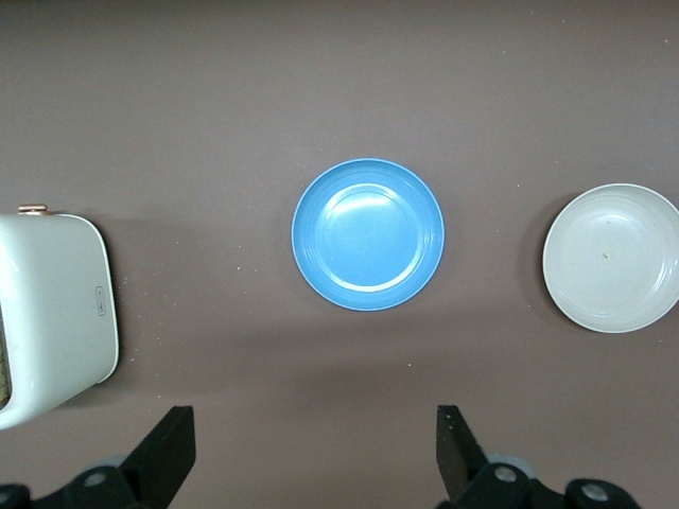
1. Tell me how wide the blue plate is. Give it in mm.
197
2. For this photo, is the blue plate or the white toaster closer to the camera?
white toaster
